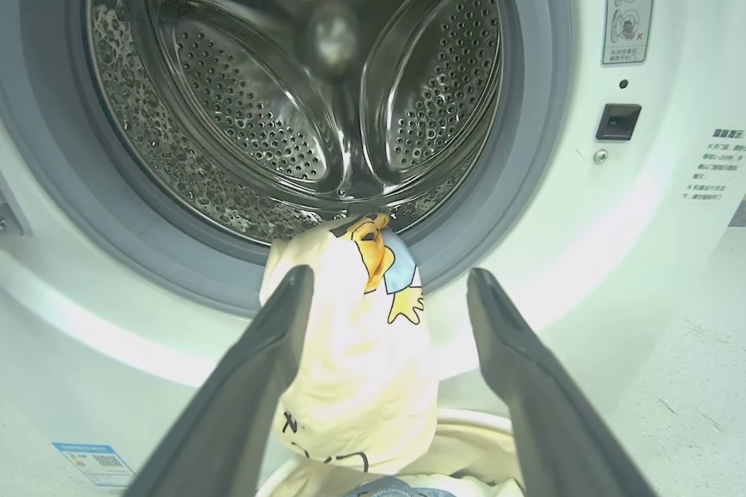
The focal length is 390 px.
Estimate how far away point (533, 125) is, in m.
0.232
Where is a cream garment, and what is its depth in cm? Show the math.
Pixel: (357, 404)
Endpoints: (336, 221), (362, 471)
Apparent span = √((362 - 336)² + (471 - 221)²) = 251 px
Real span ≈ 19.2 cm
Distance = focal length · real span / apparent span = 390 · 19.2 / 251 = 29.8 cm
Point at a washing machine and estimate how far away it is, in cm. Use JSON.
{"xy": [163, 109], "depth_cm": 52.6}
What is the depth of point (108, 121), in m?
0.279
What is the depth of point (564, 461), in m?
0.061
